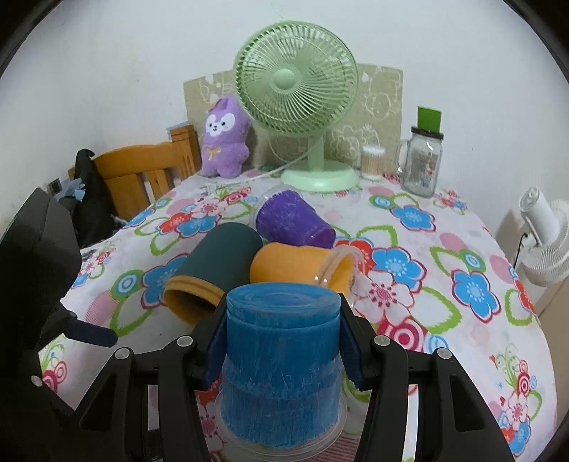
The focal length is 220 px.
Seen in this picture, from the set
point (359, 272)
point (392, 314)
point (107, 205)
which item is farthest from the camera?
point (107, 205)

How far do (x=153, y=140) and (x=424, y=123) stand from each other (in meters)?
0.788

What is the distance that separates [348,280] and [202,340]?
0.142 metres

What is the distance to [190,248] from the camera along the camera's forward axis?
29.0 centimetres

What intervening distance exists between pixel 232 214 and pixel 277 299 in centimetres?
28.7

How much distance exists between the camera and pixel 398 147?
463 millimetres

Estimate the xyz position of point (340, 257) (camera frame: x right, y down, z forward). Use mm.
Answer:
(40, 10, 148)

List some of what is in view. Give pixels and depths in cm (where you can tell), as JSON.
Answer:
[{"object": "green desk fan", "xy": [302, 107], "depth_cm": 29.3}, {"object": "small container", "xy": [372, 162], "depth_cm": 43.5}, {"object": "white fan", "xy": [544, 242]}, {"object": "wooden chair", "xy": [139, 174], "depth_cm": 68.0}, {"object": "glass jar", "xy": [421, 164]}, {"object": "purple plush toy", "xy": [224, 139], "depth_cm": 46.7}]

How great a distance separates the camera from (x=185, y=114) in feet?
1.763

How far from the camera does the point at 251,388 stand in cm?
7.6

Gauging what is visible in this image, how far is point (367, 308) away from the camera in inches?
7.55

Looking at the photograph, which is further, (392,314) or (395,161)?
(395,161)

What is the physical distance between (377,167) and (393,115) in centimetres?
15.6

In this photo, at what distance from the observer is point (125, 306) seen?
0.667ft

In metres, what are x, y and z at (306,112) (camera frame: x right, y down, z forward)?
(0.037, -0.208, 0.303)

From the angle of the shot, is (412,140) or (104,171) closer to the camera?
(412,140)

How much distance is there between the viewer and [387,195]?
1.282ft

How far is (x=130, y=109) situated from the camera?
53.3 cm
